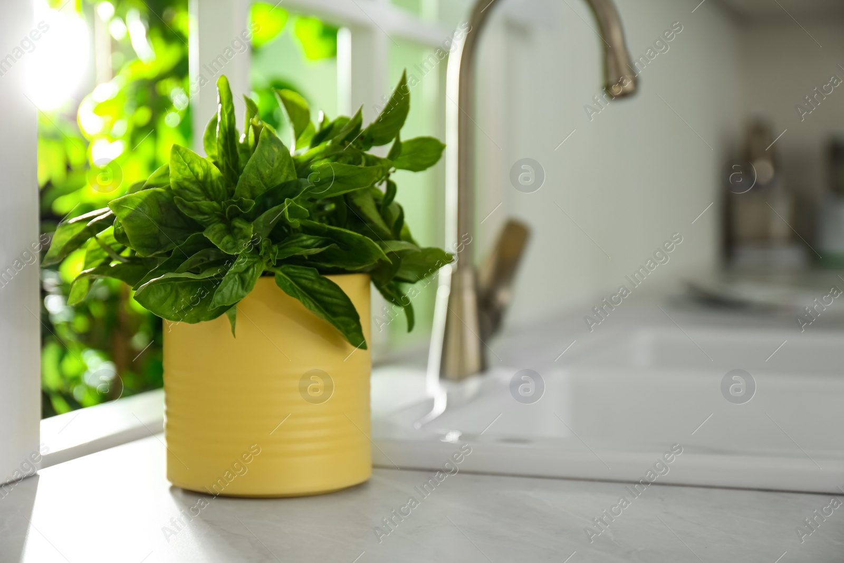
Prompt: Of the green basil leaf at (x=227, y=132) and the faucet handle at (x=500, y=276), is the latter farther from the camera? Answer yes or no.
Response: Yes.

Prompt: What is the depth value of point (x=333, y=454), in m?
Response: Roughly 0.693m.

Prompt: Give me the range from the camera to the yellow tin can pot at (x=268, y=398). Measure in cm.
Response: Roughly 67.3cm.

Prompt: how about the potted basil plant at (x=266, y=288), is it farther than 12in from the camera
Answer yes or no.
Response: Yes.

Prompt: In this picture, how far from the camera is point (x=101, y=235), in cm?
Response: Roughly 68.2cm.

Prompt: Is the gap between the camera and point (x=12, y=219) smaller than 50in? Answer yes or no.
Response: Yes.

